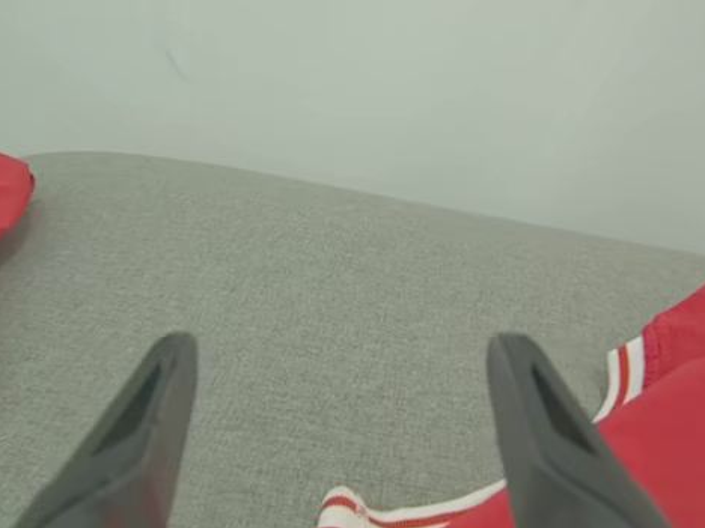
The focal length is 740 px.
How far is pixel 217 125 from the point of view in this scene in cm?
61.4

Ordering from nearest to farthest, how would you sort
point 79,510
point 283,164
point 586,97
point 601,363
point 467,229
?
point 79,510 < point 601,363 < point 467,229 < point 586,97 < point 283,164

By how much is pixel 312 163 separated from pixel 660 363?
0.399m

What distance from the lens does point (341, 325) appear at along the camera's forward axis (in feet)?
0.985

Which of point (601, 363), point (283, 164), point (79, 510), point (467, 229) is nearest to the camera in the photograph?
point (79, 510)

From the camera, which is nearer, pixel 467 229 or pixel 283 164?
pixel 467 229

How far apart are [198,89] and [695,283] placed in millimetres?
405

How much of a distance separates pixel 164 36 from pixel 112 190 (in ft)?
0.769

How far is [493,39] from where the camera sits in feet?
1.824

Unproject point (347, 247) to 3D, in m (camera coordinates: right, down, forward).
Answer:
(-0.002, -0.008, 0.367)

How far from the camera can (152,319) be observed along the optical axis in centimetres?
28.9

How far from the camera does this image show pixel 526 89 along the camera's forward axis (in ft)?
1.857

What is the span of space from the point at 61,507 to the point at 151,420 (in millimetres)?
16

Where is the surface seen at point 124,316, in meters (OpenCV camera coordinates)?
(-0.091, 0.021, 0.290)

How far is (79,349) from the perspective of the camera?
0.270 metres

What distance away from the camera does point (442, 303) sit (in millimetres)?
326

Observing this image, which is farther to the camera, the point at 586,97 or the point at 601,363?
the point at 586,97

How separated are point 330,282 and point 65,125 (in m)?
0.406

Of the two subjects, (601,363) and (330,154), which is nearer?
(601,363)

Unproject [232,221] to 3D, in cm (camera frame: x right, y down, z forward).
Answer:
(-6.1, -2.2, 37.9)

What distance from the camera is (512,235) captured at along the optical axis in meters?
0.416

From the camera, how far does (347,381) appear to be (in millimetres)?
268

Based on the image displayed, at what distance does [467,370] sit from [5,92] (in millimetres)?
525
